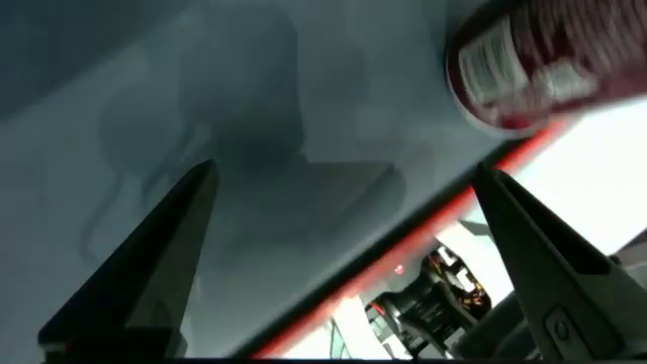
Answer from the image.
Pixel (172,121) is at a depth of 6 in.
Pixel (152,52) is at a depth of 6 in.
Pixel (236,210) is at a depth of 6 in.
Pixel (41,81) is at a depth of 6 in.
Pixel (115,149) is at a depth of 6 in.
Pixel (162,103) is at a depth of 6 in.
